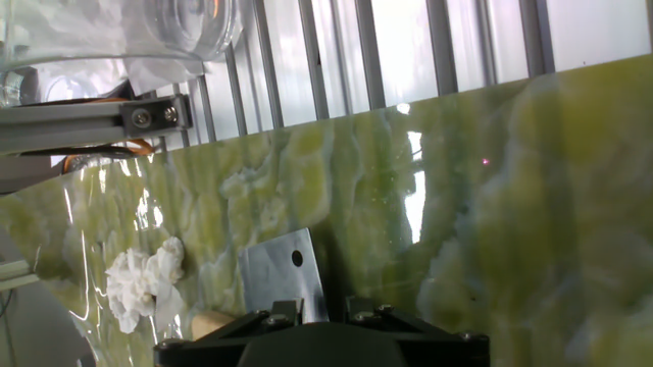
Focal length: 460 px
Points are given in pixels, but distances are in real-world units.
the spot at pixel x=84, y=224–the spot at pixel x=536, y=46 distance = 54.1 cm.
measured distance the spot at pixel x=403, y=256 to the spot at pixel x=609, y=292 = 9.1 cm.
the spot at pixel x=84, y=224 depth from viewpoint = 55.5 cm.
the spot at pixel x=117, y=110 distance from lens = 36.3 cm.
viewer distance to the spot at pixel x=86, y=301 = 59.3 cm.
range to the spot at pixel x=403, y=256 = 23.3 cm.
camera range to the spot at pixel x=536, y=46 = 17.6 cm.
